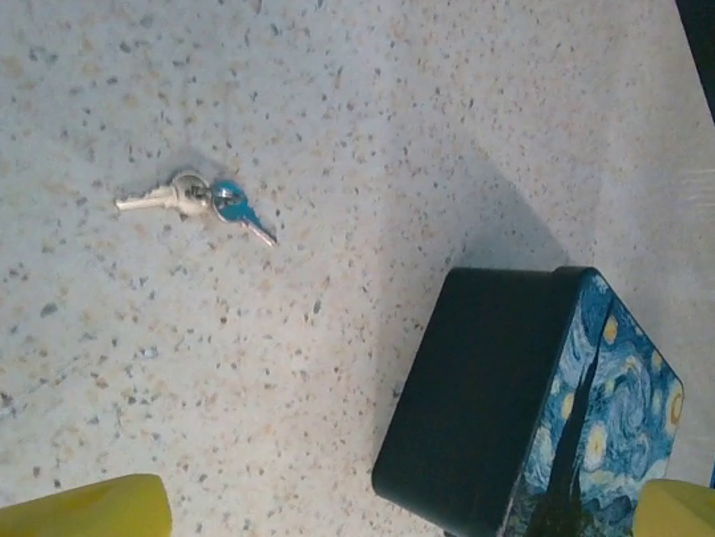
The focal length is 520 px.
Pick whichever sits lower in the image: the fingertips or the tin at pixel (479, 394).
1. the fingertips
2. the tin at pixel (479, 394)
1
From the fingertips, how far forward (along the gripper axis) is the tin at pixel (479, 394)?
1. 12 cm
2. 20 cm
1
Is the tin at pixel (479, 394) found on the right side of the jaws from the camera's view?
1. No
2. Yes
2
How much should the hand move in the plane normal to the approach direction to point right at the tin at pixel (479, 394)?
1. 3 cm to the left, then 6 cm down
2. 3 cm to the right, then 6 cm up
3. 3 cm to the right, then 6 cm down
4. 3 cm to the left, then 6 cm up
3
